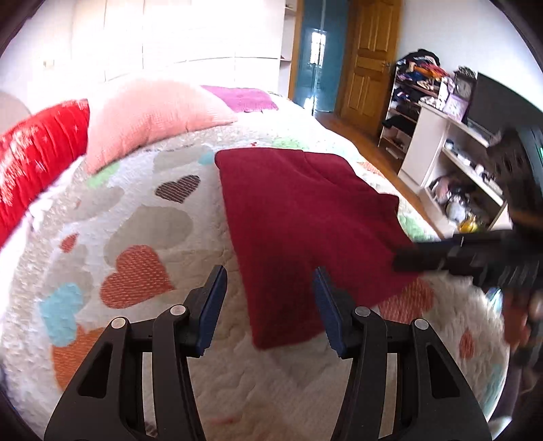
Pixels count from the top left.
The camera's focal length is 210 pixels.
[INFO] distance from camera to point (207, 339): 7.3 centimeters
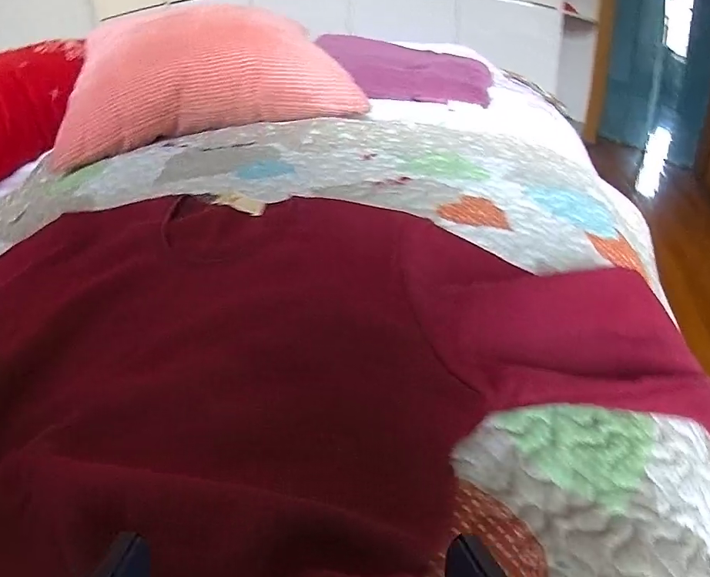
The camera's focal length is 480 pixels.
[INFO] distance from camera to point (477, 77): 81.6 centimeters
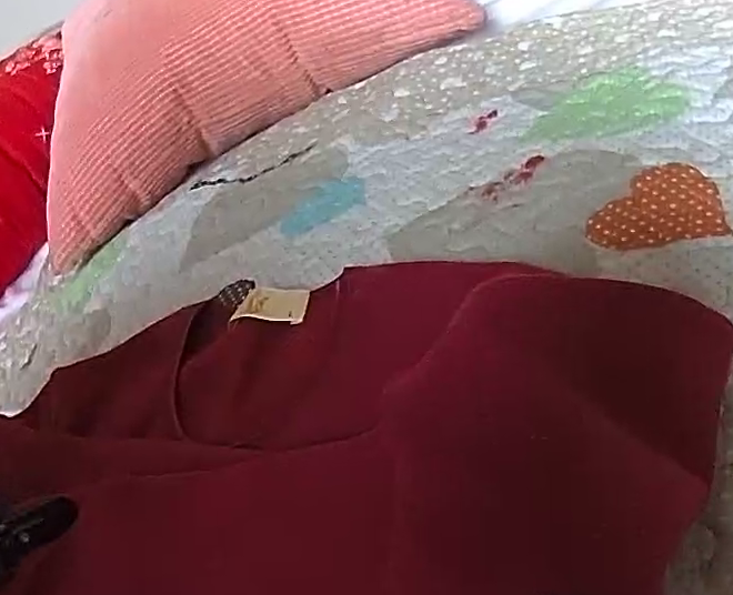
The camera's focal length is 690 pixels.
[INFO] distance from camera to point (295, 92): 54.2 centimeters
